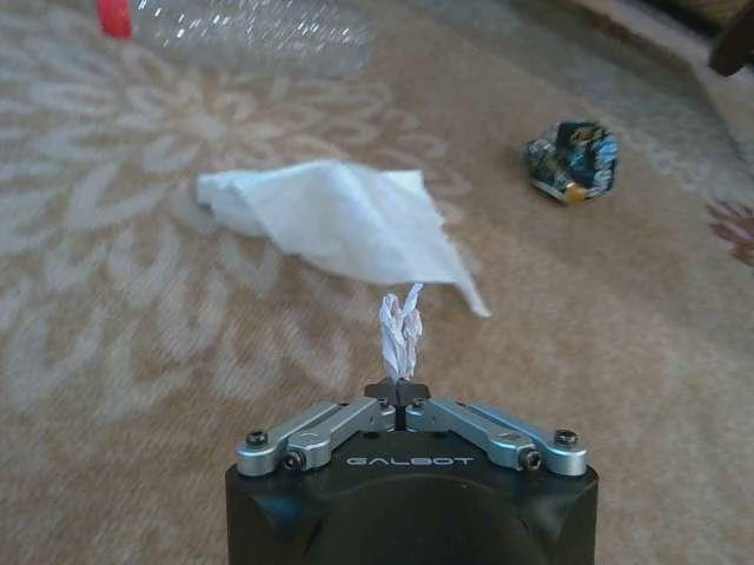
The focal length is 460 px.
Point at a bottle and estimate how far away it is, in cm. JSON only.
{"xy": [302, 38], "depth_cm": 41.0}
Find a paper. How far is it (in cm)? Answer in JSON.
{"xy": [365, 224], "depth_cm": 26.9}
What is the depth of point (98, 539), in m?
0.174
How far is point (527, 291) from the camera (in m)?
0.358
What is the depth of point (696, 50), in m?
1.332
